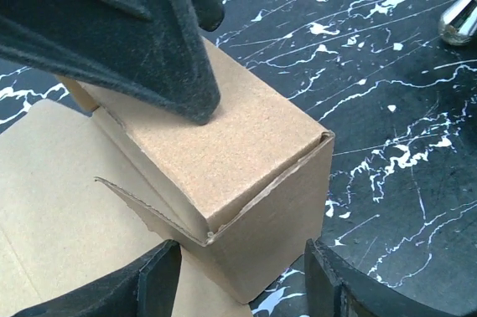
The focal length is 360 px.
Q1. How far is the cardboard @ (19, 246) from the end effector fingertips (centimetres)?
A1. 16.3cm.

